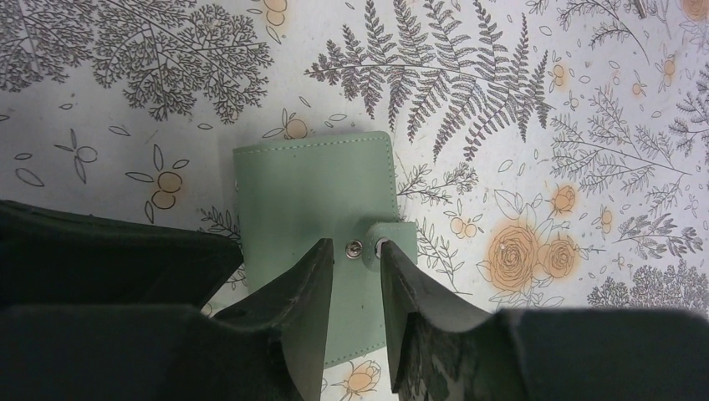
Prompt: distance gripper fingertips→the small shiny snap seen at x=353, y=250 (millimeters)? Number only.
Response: 19

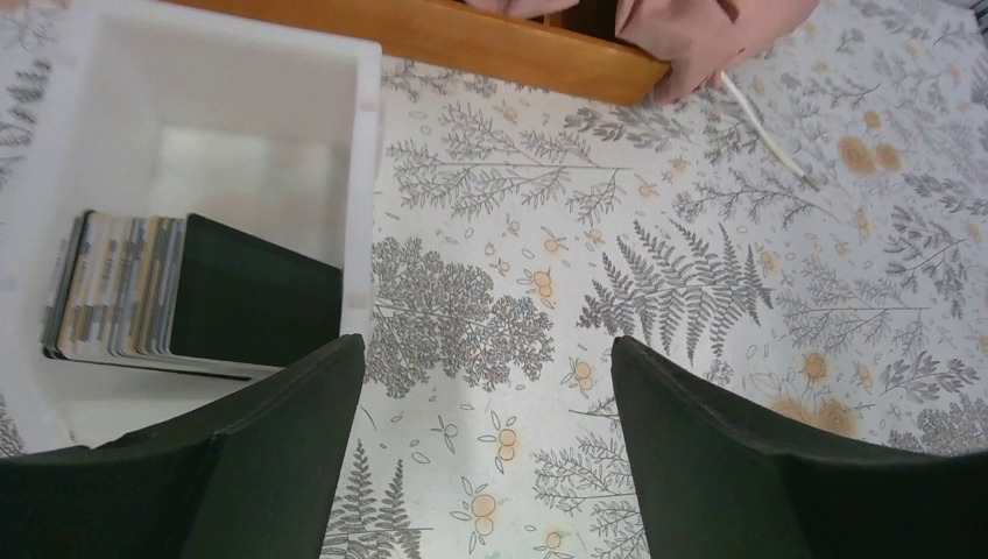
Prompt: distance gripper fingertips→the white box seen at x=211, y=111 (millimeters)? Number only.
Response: 218

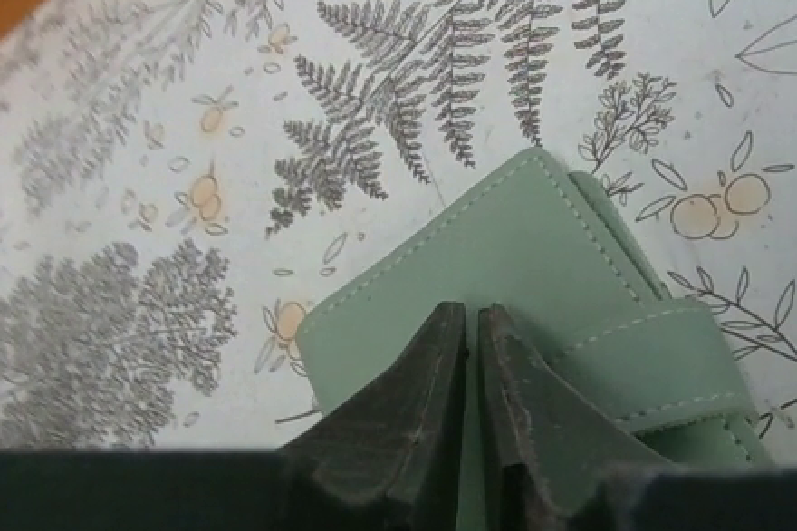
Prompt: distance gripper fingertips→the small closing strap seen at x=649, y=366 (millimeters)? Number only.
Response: 35

